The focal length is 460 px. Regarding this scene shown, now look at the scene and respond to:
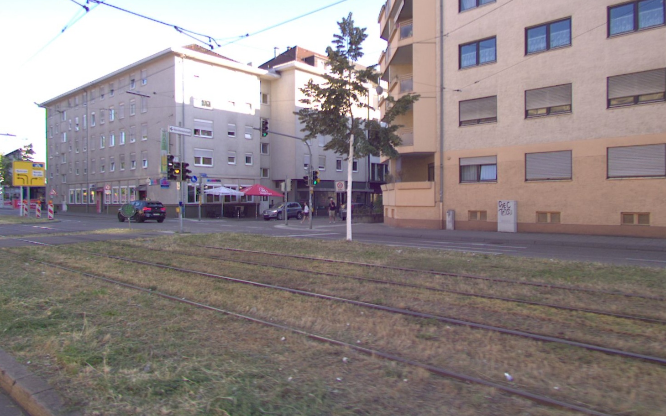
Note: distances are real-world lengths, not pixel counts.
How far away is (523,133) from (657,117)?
195 inches

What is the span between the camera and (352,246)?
1242cm

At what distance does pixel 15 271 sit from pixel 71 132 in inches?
2262

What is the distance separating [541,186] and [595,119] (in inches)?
134

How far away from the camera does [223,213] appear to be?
4534 cm

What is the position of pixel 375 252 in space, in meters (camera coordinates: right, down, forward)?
(1.06, 1.07, 11.19)

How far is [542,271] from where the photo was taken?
27.6 feet

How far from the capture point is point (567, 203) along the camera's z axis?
752 inches

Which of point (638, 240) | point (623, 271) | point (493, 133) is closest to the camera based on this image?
point (623, 271)

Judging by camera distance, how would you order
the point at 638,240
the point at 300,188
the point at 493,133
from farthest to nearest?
the point at 300,188 > the point at 493,133 > the point at 638,240

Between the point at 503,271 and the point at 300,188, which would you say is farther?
the point at 300,188

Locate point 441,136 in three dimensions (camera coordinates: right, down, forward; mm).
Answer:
(5491, -3528, 22906)

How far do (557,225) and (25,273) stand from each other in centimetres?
1878

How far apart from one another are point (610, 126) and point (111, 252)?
18.3 metres

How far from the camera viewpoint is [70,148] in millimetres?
58204

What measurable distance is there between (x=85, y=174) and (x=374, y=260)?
5506 cm

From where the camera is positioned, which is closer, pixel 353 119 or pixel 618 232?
pixel 353 119

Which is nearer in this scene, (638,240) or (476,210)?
(638,240)

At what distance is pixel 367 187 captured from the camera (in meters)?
56.3

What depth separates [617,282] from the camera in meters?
7.13

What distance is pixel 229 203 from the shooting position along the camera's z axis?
150 feet

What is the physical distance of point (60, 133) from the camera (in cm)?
6087

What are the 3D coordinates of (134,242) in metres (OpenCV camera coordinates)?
(-6.36, 1.08, 14.70)
